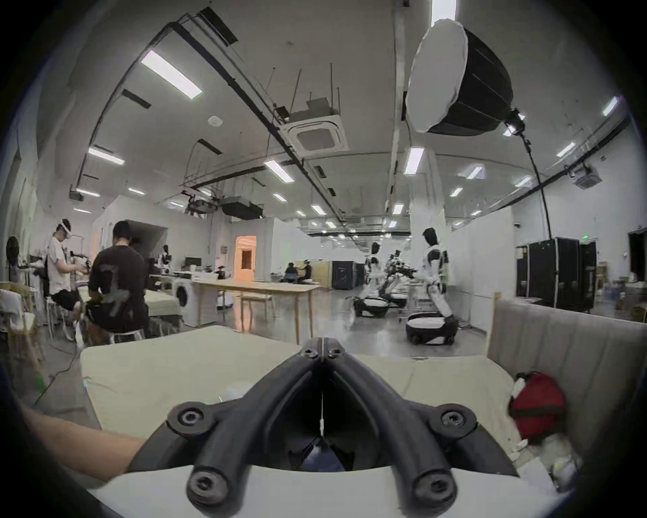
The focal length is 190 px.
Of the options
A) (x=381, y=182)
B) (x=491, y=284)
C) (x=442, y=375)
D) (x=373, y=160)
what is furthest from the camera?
(x=381, y=182)

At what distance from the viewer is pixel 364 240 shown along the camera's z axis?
28.438 feet

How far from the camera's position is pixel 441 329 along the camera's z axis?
1973 millimetres

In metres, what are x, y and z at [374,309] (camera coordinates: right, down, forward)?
(1.004, 0.992, 3.627)

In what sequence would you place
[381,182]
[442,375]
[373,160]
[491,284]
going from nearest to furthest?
1. [442,375]
2. [491,284]
3. [373,160]
4. [381,182]

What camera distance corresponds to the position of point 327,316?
3.925m

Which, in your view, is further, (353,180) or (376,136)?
(353,180)

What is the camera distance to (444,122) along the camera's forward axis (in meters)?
0.666

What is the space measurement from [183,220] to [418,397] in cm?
854.1

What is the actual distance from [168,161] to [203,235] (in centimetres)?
359.7

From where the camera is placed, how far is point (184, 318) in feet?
7.755

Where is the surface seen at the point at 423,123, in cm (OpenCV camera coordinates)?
(56.9, -77.3, 80.9)

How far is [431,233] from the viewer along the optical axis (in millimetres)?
2314

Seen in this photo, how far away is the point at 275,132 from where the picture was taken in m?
3.162

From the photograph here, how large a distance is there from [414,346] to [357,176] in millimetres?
7060

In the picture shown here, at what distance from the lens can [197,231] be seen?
6.862m

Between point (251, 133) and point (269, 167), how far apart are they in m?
2.142

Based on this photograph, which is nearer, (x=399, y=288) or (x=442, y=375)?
(x=442, y=375)

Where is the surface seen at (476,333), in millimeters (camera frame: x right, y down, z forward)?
(2334, 1128, 2160)

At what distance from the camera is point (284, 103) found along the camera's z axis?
3795mm

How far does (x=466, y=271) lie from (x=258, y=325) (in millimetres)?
3708

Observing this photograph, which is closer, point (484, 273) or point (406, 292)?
point (484, 273)

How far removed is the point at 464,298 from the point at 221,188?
29.625 ft
